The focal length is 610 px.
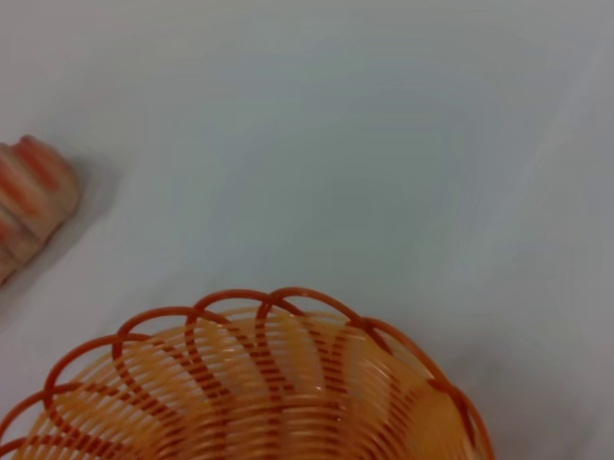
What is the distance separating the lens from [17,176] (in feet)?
1.06

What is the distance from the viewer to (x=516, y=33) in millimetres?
307

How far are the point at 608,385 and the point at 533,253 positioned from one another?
57 millimetres

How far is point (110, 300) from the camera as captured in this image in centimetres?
30.4

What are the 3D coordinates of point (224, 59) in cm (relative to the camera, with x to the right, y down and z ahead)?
(-5.0, -10.5, 37.4)

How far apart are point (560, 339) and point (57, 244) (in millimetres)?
257

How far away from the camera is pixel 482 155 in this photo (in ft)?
0.91

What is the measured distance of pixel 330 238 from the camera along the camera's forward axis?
0.920 feet

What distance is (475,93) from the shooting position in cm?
29.7

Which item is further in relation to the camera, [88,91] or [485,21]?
[88,91]

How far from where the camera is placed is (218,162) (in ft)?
1.08

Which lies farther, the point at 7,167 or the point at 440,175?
the point at 7,167

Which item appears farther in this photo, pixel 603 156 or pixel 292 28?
pixel 292 28

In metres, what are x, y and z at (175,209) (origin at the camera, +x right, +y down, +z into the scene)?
(-0.069, -0.011, 0.322)

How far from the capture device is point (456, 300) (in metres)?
0.24

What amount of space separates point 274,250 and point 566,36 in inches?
6.84

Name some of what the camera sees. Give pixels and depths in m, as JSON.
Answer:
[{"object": "bread", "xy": [18, 211], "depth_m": 0.320}, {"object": "basket", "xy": [251, 388], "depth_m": 0.239}]

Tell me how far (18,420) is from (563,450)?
0.23 meters
